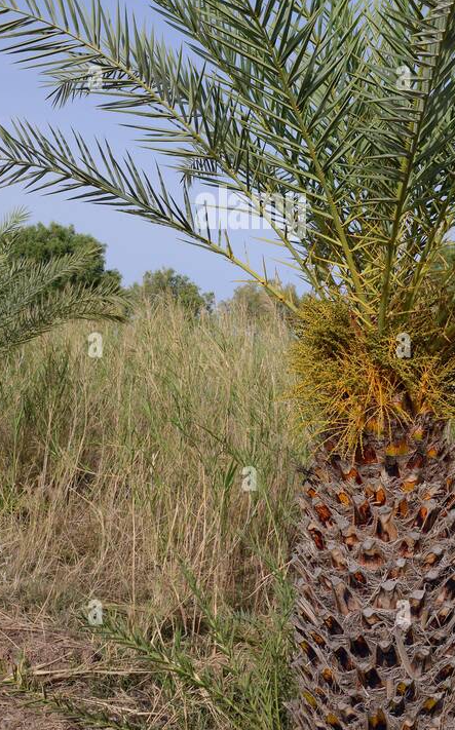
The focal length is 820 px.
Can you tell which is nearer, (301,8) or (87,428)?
(301,8)

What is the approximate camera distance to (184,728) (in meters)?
3.27

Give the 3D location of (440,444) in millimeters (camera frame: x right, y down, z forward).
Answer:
(705, 257, 2741)

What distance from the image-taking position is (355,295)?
269 centimetres

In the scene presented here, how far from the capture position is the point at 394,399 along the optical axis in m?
2.61

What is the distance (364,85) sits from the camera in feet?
8.69

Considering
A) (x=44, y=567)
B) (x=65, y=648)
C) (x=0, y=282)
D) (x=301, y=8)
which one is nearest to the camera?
(x=301, y=8)

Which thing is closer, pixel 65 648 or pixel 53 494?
pixel 65 648

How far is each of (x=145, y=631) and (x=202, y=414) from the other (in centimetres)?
180

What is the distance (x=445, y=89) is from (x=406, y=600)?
158 centimetres

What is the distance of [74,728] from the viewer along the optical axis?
11.4 feet

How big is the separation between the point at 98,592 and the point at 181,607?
2.74 feet

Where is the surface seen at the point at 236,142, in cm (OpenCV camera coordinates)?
(3, -80, 286)

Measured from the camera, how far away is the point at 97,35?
2.85 metres

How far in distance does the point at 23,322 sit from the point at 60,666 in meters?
2.89

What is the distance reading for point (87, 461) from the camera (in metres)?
6.30

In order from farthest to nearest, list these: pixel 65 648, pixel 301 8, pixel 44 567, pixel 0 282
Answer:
pixel 0 282 > pixel 44 567 > pixel 65 648 > pixel 301 8

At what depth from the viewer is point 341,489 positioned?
2.72m

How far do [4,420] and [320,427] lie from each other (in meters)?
4.67

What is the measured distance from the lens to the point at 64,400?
21.8ft

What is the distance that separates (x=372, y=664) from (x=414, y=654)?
14cm

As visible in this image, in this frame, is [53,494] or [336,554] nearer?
[336,554]

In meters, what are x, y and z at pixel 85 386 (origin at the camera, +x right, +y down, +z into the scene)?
(-1.13, 0.16, 6.64)
